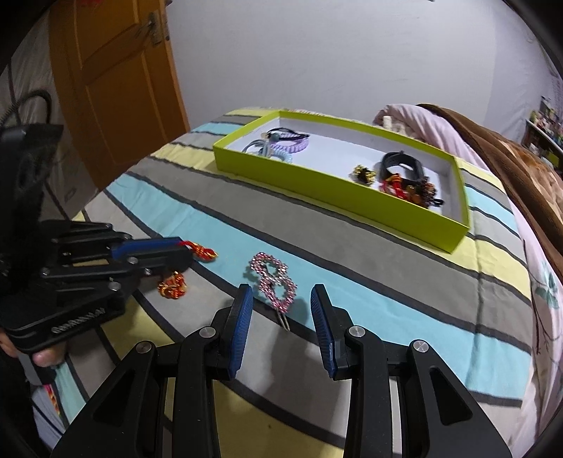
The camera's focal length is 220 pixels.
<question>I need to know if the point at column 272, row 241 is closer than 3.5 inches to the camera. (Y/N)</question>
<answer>N</answer>
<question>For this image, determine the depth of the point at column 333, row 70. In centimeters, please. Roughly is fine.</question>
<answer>91 centimeters</answer>
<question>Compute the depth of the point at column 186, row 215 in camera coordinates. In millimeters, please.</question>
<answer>204 millimeters</answer>
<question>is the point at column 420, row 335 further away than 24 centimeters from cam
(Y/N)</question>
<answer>N</answer>
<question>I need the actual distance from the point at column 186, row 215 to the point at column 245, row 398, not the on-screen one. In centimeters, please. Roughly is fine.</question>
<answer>17 centimeters</answer>
